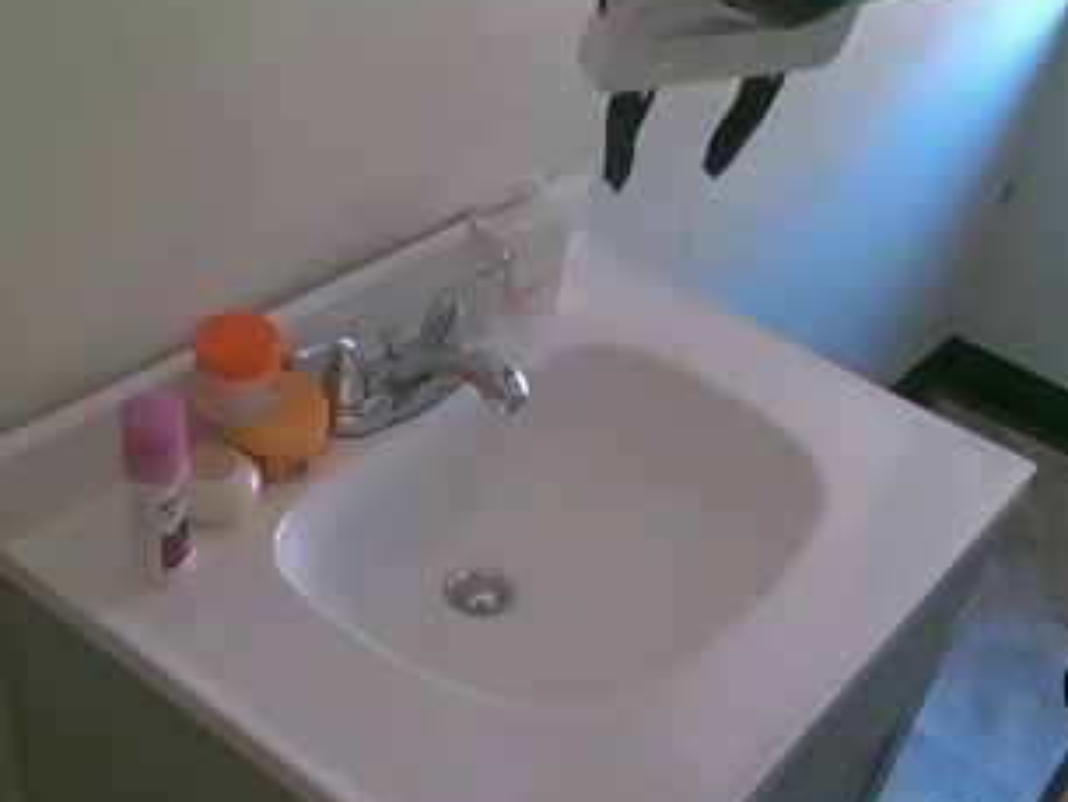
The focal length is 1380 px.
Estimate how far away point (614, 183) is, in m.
0.982
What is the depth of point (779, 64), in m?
0.940
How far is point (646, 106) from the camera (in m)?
0.926
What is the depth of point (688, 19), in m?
0.870
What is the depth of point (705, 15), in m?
0.874
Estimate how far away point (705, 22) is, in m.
0.879
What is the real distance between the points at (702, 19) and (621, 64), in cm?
5.9
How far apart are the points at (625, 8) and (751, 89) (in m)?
0.154
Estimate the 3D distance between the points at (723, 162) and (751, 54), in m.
0.103
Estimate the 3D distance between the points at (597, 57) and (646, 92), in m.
0.058
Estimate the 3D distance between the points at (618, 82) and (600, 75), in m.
0.016
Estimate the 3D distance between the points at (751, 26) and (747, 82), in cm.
6.4
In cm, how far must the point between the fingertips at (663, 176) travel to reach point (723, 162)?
4.5
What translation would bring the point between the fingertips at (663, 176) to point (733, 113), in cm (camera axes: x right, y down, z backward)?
4.7, -3.7, 2.7
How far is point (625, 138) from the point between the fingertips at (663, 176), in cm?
7.7
